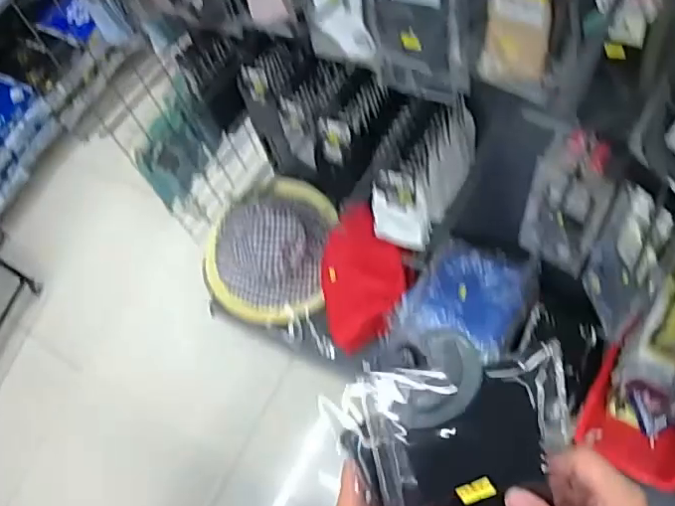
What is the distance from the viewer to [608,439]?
1220 millimetres

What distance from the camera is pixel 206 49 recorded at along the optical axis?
1075 millimetres

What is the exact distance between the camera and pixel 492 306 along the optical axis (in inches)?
49.67

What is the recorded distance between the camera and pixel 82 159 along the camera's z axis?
2129 millimetres

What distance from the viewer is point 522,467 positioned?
337 millimetres

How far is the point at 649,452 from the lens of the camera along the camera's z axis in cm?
117.5

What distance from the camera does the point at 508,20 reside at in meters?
0.659

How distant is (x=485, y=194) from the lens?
119.0cm

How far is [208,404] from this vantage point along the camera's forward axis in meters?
1.652

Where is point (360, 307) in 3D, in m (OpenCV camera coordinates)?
(0.053, 0.123, 1.397)

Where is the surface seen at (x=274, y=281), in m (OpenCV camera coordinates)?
(-0.149, 0.066, 1.439)
